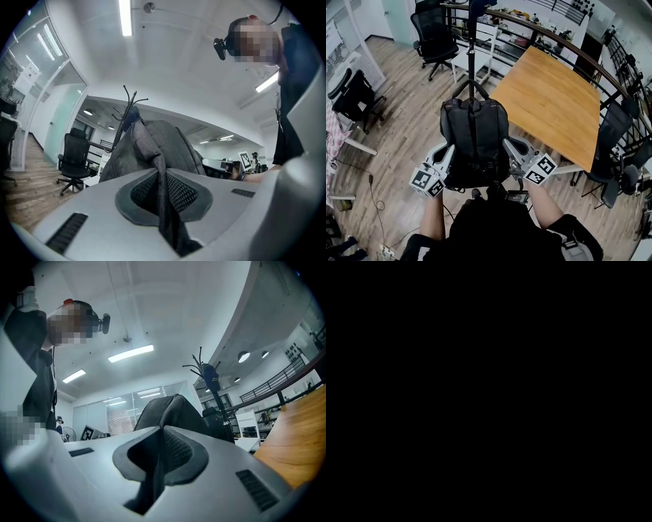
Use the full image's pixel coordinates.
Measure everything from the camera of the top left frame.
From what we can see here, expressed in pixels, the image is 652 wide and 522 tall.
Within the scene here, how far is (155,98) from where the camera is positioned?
5.925ft

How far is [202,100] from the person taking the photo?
2.012 metres

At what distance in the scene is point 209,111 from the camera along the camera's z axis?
195.2cm

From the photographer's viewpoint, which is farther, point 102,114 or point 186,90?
point 102,114

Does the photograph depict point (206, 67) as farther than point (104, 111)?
No

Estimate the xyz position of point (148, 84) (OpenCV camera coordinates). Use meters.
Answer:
(-0.368, -1.261, 1.906)

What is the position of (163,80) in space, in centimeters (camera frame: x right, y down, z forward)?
(5.3, -144.9, 199.2)

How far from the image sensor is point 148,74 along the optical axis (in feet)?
6.516

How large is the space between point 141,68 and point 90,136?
736.0cm

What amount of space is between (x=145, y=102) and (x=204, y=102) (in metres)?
1.676

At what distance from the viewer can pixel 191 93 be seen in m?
2.013

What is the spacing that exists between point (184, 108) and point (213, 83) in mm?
1655

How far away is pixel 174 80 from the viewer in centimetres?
204.9

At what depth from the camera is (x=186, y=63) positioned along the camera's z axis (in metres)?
1.819

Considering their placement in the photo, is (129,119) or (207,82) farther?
(207,82)

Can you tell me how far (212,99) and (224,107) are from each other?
1.941 ft

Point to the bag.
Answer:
(164,204)

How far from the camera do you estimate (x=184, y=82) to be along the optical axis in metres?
2.086
